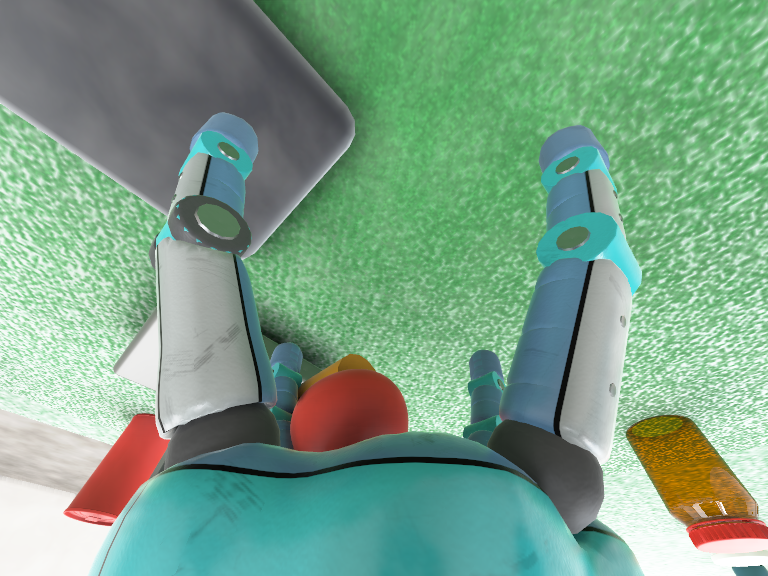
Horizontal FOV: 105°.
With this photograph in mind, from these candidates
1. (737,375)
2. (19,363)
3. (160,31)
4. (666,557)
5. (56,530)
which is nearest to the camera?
(160,31)

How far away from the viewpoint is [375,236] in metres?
0.230

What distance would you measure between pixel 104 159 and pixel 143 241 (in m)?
0.088

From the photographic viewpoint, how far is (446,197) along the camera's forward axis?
0.207 metres

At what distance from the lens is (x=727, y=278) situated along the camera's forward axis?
0.237 metres

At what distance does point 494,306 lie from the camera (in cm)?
26.9

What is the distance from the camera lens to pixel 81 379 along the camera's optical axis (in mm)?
387

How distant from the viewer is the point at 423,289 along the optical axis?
0.261 metres

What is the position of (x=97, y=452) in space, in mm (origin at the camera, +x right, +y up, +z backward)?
(-2505, -1438, -2564)

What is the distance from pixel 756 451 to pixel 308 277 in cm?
65.8

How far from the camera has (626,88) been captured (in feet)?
0.535

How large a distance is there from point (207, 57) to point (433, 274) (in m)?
0.194

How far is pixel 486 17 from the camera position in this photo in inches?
5.83

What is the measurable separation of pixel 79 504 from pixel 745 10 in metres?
0.698

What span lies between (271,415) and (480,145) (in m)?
0.193

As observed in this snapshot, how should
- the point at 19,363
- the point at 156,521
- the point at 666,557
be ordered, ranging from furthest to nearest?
the point at 666,557 > the point at 19,363 > the point at 156,521

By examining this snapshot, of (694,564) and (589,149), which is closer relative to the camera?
(589,149)

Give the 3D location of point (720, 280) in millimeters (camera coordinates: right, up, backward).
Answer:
(274, 6, -239)

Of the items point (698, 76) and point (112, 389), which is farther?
point (112, 389)

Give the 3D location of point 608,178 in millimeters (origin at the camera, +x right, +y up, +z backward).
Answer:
(56, 27, -73)

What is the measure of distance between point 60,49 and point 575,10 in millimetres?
251

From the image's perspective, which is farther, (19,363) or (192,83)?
(19,363)

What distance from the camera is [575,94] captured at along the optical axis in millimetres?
166
